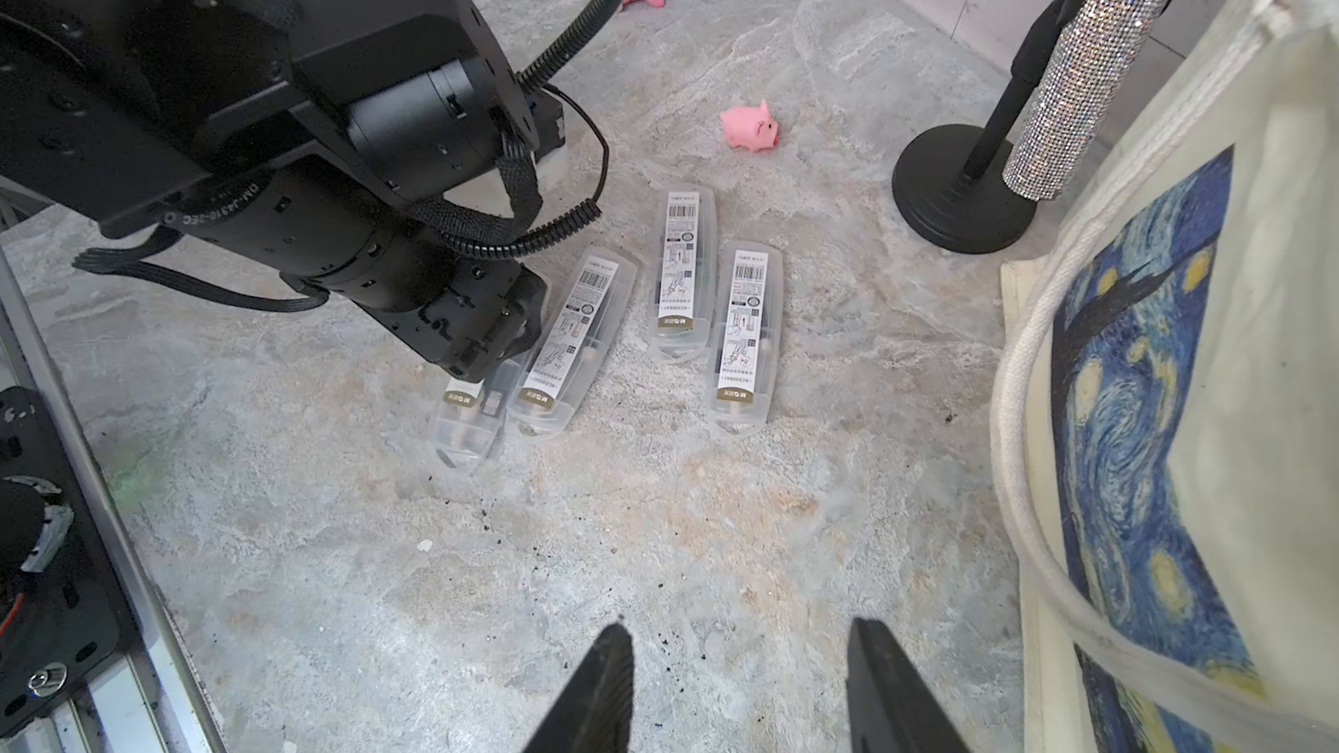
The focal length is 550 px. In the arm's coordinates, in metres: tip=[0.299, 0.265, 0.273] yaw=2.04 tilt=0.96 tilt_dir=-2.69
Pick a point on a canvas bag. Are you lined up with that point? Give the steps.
Canvas bag: at (1272, 416)
Going straight down, the gripper lands at: (735, 650)
Gap right in the image ≈ 0.141 m
Gap up in the image ≈ 0.051 m
Image right, in the arm's axes = (cos(yaw), sin(yaw)) = (cos(2.04), sin(2.04)) = (-0.452, 0.892)
Image up, in the arm's axes = (-sin(yaw), cos(yaw)) = (-0.892, -0.452)
Move = gap right × image right + gap up × image up = 0.141 × (-0.452, 0.892) + 0.051 × (-0.892, -0.452) = (-0.109, 0.103) m
Goal = tip + move = (0.299, 0.265) + (-0.109, 0.103) = (0.190, 0.368) m
Length of the move = √((-0.109)² + 0.103²) = 0.150 m
Lined up (within 0.02 m)? 0.150 ≥ 0.02, so no
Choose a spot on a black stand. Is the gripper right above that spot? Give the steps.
Black stand: at (961, 207)
Going straight down, the gripper lands at: (735, 650)
Gap right in the image ≈ 0.173 m
Gap up in the image ≈ 0.283 m
Image right, in the arm's axes = (cos(yaw), sin(yaw)) = (cos(2.04), sin(2.04)) = (-0.452, 0.892)
Image up, in the arm's axes = (-sin(yaw), cos(yaw)) = (-0.892, -0.452)
Move = gap right × image right + gap up × image up = 0.173 × (-0.452, 0.892) + 0.283 × (-0.892, -0.452) = (-0.331, 0.026) m
Goal = tip + move = (0.299, 0.265) + (-0.331, 0.026) = (-0.032, 0.291) m
Length of the move = √((-0.331)² + 0.026²) = 0.332 m
Lined up (within 0.02 m)? 0.332 ≥ 0.02, so no
